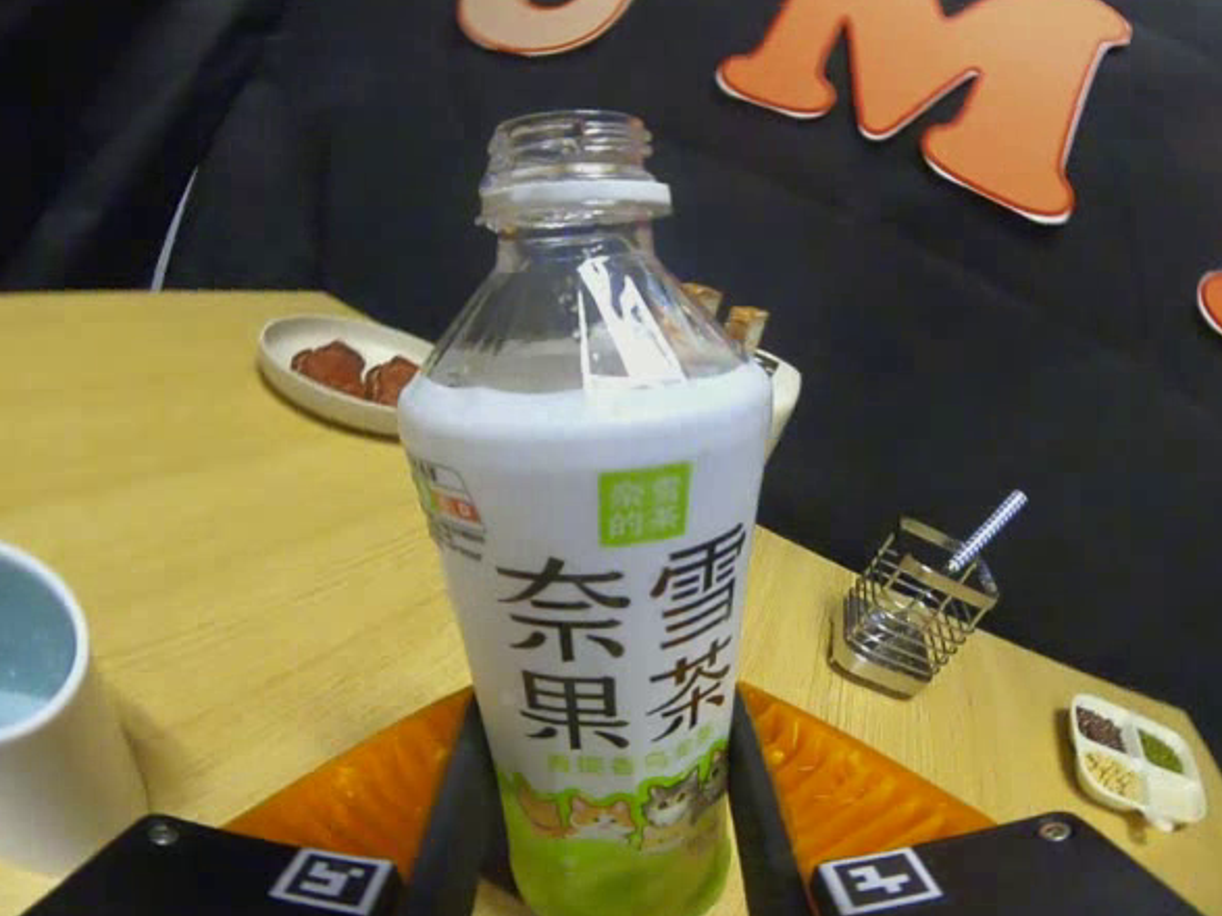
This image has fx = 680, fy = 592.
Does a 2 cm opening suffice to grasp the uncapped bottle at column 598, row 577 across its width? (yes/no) no
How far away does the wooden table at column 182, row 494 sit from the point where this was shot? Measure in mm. approx. 278 mm
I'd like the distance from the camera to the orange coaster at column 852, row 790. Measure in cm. approx. 9.5 cm
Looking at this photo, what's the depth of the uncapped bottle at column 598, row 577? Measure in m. approx. 0.088 m
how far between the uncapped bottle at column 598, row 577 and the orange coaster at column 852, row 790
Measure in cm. approx. 6.5 cm
